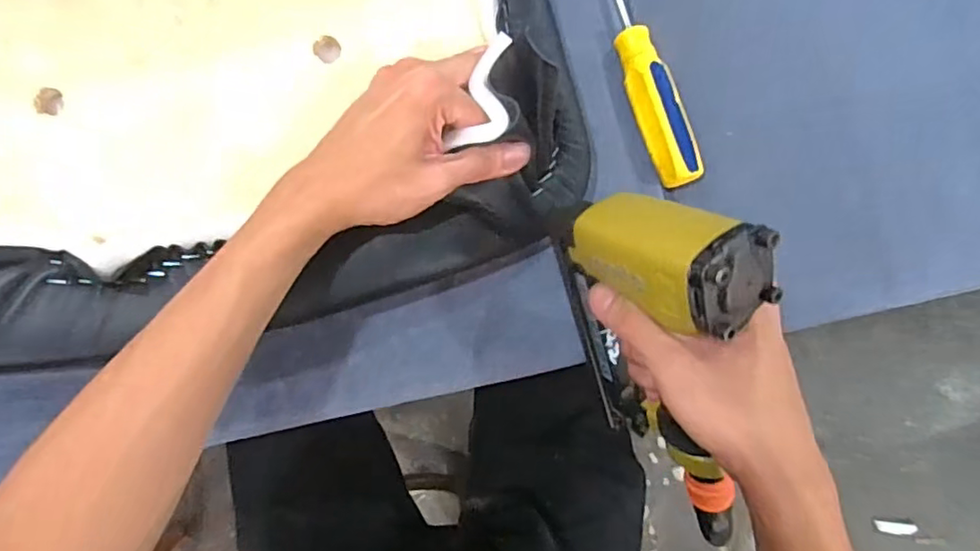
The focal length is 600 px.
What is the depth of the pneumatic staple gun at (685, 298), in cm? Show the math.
Endpoints: (606, 197), (726, 547)
True size ≈ 21.4 cm
Size in pixels = sqrt((726 - 606)^2 + (547 - 197)^2) = 370 px
Distance = focal length * true size / size in pixels = 600 * 21.4 / 370 = 34.7 cm
